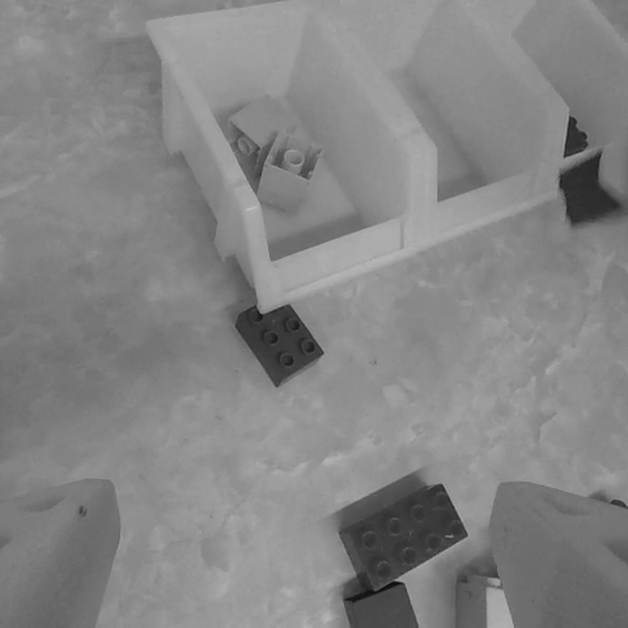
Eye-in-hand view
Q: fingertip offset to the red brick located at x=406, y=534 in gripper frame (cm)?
5.5 centimetres to the right, 16.9 centimetres down, 11.8 centimetres forward

